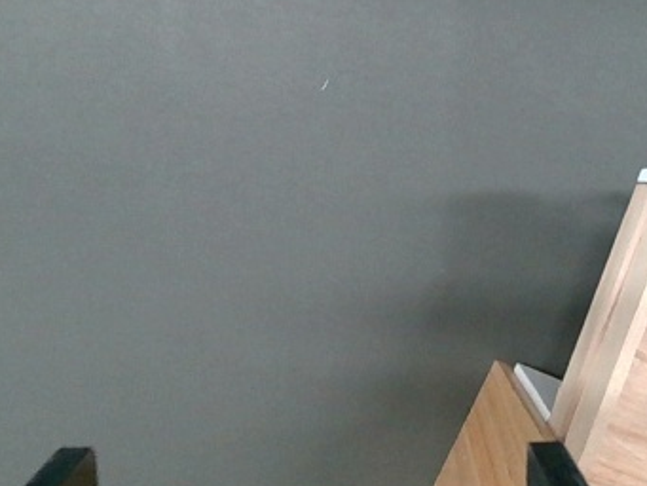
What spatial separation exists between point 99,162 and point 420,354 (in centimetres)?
29.2

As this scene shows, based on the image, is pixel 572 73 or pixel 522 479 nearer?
pixel 522 479

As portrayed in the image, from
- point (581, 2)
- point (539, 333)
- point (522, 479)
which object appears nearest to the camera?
point (522, 479)

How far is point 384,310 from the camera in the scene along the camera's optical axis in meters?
0.584

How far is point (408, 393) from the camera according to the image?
595 millimetres

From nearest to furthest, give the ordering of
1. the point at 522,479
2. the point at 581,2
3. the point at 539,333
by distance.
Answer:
the point at 522,479, the point at 581,2, the point at 539,333

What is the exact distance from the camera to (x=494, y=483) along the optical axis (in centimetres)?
48.4

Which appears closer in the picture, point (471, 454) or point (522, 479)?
point (522, 479)

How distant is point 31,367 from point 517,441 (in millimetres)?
383

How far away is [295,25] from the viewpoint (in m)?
0.547

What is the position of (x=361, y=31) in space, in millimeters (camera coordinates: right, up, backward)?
(29, 159, -545)

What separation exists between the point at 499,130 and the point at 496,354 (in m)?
0.178

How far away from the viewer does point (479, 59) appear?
0.546m

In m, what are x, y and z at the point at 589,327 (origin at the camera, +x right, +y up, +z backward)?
(0.173, -0.055, -0.473)

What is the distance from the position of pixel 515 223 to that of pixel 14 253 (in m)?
0.392

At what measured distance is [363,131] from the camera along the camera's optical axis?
22.01 inches

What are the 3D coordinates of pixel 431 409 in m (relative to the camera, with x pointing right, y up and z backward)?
(0.088, -0.134, -0.597)

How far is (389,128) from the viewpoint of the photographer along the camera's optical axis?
1.830ft

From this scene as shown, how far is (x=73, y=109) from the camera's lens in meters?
0.565

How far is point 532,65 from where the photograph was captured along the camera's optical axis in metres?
0.545

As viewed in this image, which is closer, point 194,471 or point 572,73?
point 572,73

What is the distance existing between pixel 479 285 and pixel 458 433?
0.407ft

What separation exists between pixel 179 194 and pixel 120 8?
5.72 inches
